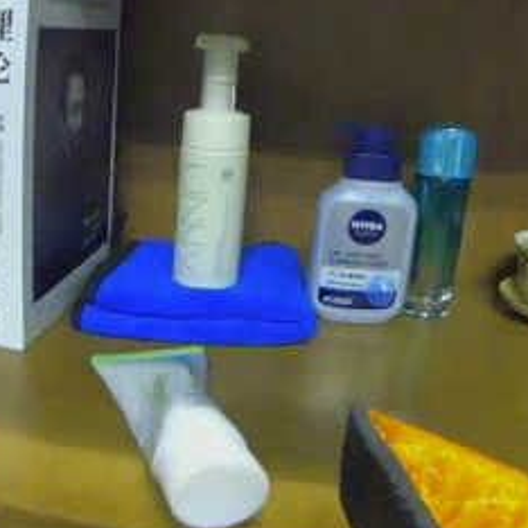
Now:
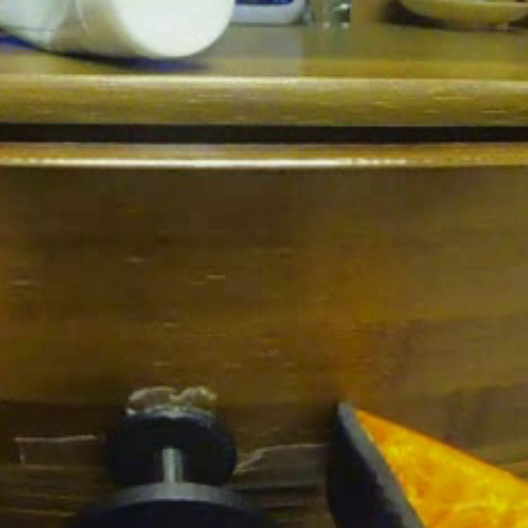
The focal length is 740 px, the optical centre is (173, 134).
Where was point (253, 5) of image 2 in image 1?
[354, 312]
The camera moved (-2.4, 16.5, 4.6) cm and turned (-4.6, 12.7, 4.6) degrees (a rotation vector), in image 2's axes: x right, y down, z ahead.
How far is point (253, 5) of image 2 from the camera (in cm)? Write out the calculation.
Match in image 1: (354, 312)
Lens distortion: too large to triangulate
Depth by eye: about 40.7 cm
